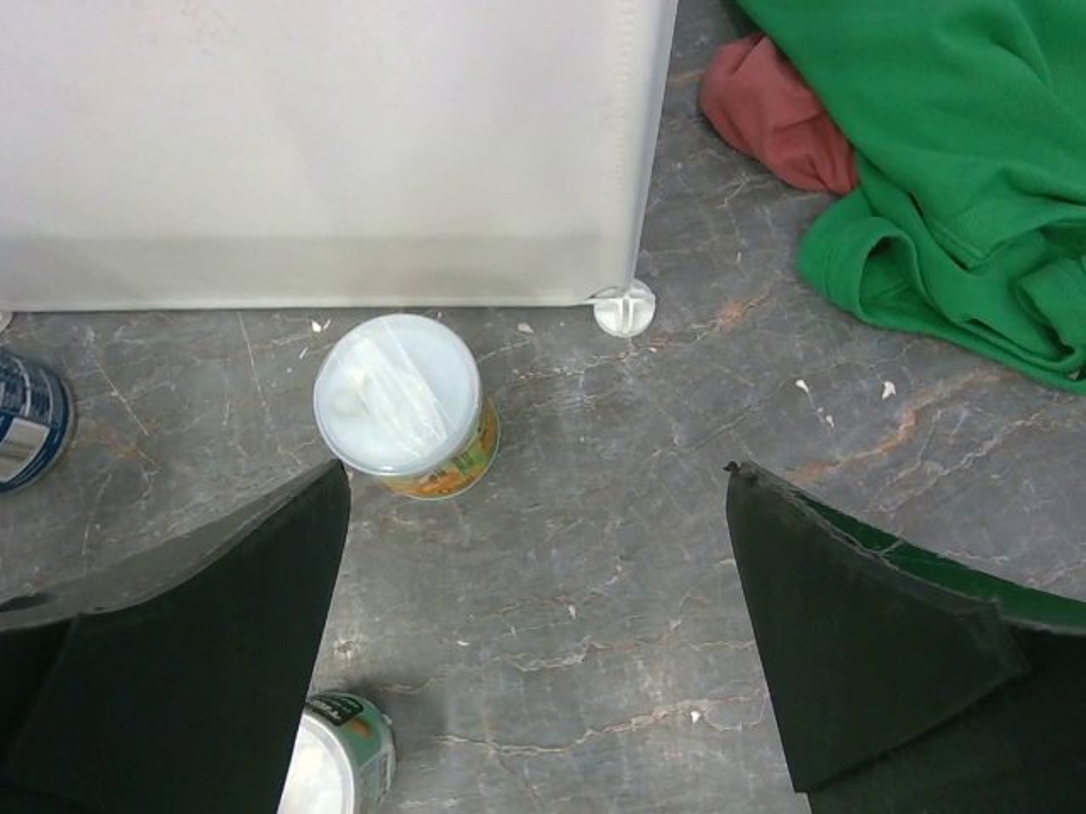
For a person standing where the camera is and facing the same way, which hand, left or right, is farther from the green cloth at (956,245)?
Left
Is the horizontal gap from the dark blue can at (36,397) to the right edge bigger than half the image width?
Yes
